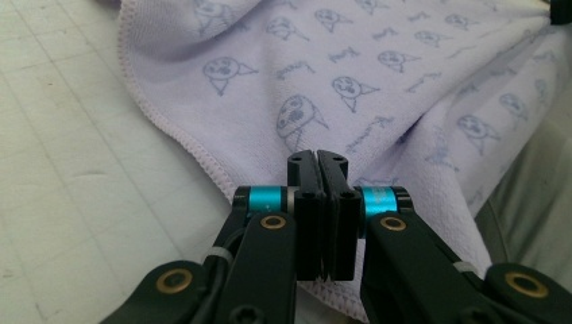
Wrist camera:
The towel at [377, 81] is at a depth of 180 millimeters.
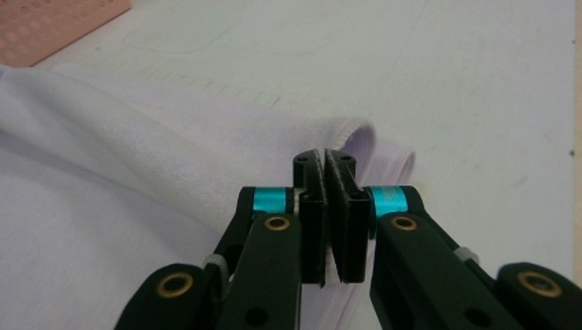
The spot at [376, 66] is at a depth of 256 millimeters.
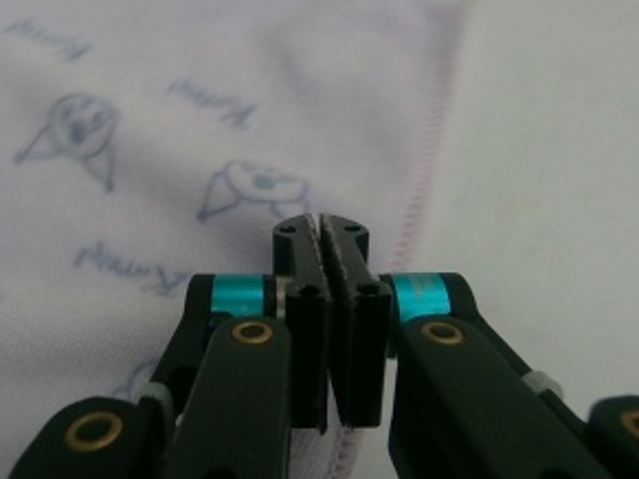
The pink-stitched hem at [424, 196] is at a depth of 138 millimeters.
